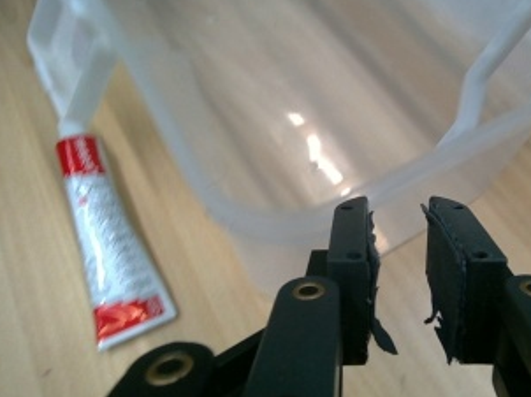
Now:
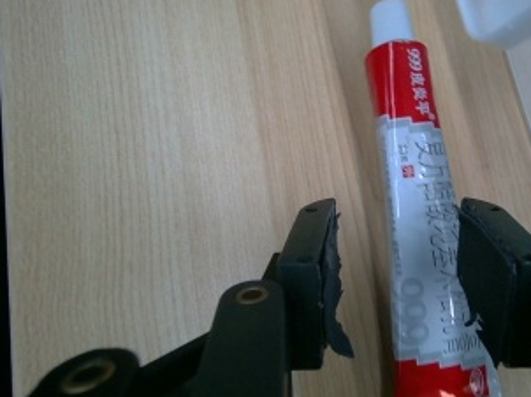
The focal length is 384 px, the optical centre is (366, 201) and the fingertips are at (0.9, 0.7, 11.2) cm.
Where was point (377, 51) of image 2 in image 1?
[59, 145]
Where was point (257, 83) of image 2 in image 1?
out of view
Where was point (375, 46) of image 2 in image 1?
[60, 143]
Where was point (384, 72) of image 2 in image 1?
[63, 153]
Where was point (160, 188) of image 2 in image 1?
out of view
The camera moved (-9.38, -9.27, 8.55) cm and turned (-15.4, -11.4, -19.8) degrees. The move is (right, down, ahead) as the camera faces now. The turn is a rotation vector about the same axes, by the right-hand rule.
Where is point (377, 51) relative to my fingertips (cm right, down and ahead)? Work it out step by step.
In image 1: (59, 145)
Lens distortion: small
With the camera's turn undone = (59, 145) rotated by (15.4, 11.4, 19.8) degrees = (194, -42)
Disparity in x = 194 − 377 = -183 px
Pixels from centre = 194 − 366 = -172 px
Depth = (focal length × move right − pixels from centre × move ahead) ÷ disparity = (384 × (-9.38) − (-172) × 8.55) ÷ (-183) = (-3601.92 − (-1470.6)) ÷ (-183) = -2131.32 ÷ (-183) = 11.6 cm
Right of the camera = (x − centre x) × depth ÷ focal length = (377 − 366) × 11.6 ÷ 384 = 0.3 cm
Down from the camera = (y − centre y) × depth ÷ focal length = (51 − 201) × 11.6 ÷ 384 = -4.5 cm
Offset = (right, down, depth) − fingertips = (0.3, -4.5, 11.6) − (0.9, 0.7, 11.2) = (-0.6, -5.2, 0.4) cm
Would closing now pinch that exact spot? no
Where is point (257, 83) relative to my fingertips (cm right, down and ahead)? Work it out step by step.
In image 1: out of view, so can't triangulate
Depth ≈ 13.7 cm
Right of the camera = (x − centre x) × depth ÷ focal length = (257 − 366) × 13.7 ÷ 384 = -3.9 cm
Down from the camera = (y − centre y) × depth ÷ focal length = (83 − 201) × 13.7 ÷ 384 = -4.2 cm
Offset = (right, down, depth) − fingertips = (-3.9, -4.2, 13.7) − (0.9, 0.7, 11.2) = (-4.8, -4.9, 2.5) cm
Would closing now pinch that exact spot? no
